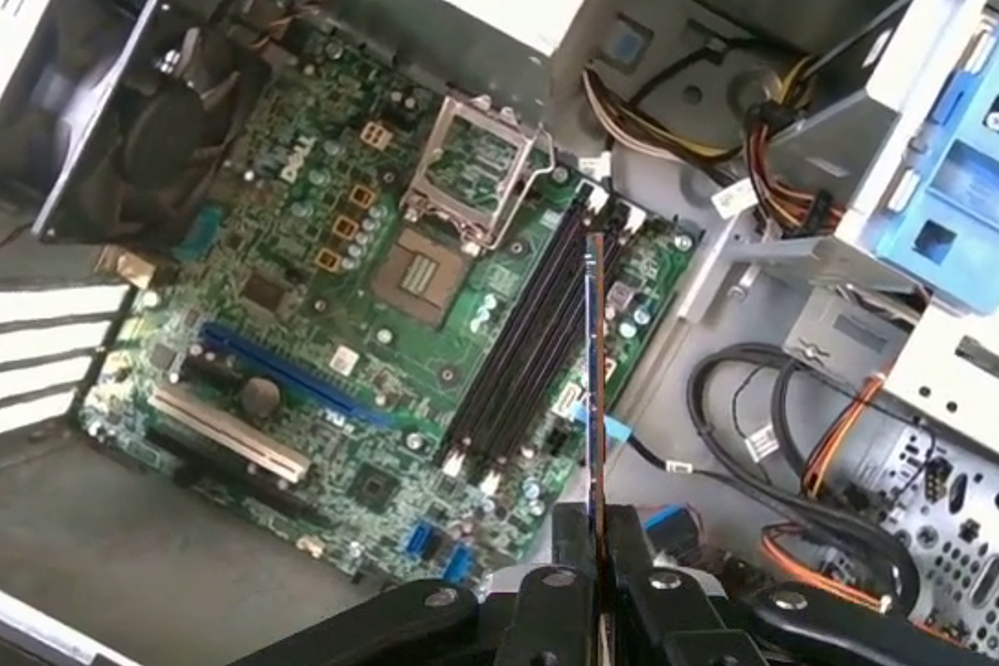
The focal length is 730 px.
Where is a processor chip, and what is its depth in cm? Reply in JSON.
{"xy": [420, 276], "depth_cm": 37.5}
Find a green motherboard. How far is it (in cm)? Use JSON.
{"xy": [306, 258], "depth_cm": 37.6}
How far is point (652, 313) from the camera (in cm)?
37.6
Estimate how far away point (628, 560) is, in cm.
13.1
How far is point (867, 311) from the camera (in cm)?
33.5
